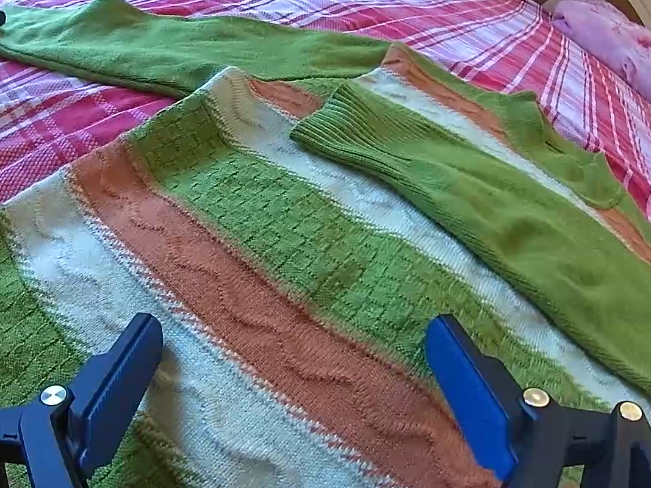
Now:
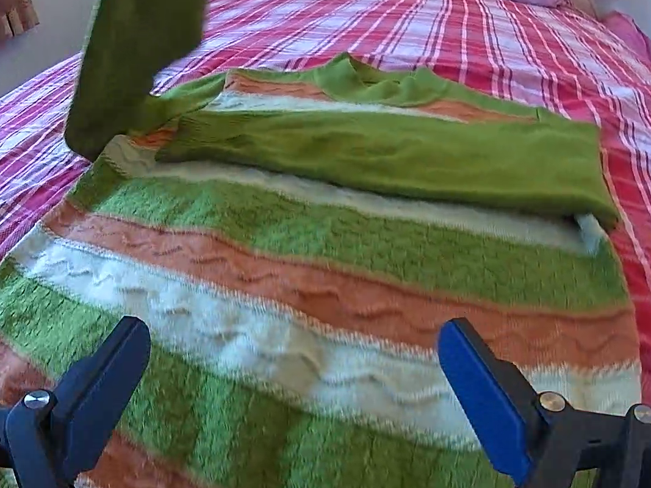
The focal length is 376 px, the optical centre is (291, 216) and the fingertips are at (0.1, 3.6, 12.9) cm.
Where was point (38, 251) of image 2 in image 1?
[51, 223]
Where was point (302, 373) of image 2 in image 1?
out of view
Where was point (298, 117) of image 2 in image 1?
[491, 165]
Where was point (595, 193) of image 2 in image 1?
out of view
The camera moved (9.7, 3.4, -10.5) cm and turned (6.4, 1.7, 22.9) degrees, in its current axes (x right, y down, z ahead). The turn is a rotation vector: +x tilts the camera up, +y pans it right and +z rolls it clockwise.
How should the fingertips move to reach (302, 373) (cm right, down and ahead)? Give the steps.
Match in image 1: out of view, so can't triangulate
Depth by eye ~ 14.4 cm
Right of the camera ~ 0.4 cm
Down from the camera ~ 6.4 cm
From the fingertips = (right, down, depth) - fingertips = (0.4, 6.4, 14.4) - (0.1, 3.6, 12.9) = (0.3, 2.8, 1.5) cm
Is that point where the fingertips would close? no
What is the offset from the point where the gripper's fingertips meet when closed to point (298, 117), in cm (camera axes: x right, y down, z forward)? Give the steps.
Match in image 1: (491, 165)
Lens distortion: too large to triangulate
Depth by eye ~ 31.8 cm
Right of the camera ~ 0.5 cm
Down from the camera ~ -8.5 cm
From the fingertips = (right, down, depth) - fingertips = (0.5, -8.5, 31.8) - (0.1, 3.6, 12.9) = (0.4, -12.1, 18.9) cm
Is that point where the fingertips would close? no
